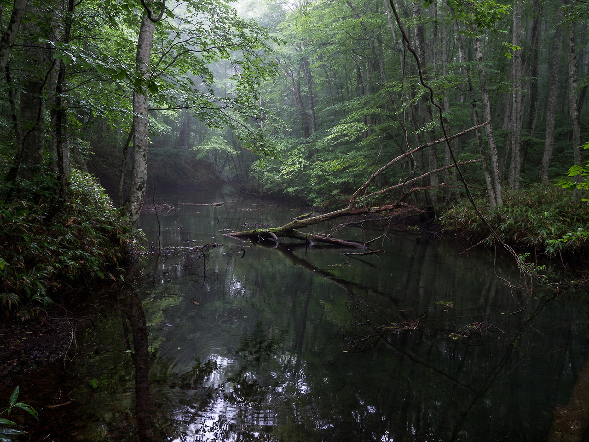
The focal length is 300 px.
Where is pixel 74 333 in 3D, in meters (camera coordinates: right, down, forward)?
(-2.50, 1.27, 3.43)

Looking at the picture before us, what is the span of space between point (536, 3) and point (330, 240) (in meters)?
14.4

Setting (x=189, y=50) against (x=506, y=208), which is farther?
(x=506, y=208)

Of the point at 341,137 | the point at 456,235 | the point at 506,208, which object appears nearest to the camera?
the point at 506,208

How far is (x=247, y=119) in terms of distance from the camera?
23.9ft

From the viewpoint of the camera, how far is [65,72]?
4.36 meters

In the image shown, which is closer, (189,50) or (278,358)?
(278,358)

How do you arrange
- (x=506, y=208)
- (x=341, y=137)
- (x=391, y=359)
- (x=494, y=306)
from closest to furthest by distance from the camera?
1. (x=391, y=359)
2. (x=494, y=306)
3. (x=506, y=208)
4. (x=341, y=137)

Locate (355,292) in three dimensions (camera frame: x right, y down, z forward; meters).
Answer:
(1.18, 1.38, 5.87)

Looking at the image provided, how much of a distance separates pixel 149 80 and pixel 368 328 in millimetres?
3952

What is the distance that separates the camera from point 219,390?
9.50ft

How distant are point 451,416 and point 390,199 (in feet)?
44.1

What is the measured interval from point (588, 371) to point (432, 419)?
83.3 inches

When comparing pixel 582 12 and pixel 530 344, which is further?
pixel 582 12

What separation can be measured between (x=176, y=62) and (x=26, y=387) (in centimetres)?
730

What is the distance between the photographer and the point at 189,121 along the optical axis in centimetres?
3344

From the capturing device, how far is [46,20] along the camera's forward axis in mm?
3893

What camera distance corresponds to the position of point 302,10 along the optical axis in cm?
1700

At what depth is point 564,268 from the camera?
22.4ft

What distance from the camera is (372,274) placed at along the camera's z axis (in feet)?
22.9

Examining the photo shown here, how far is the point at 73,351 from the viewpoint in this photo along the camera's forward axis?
10.5 feet

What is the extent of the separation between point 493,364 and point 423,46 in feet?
38.3

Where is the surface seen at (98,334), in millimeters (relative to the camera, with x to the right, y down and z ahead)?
(-2385, 1382, 3678)
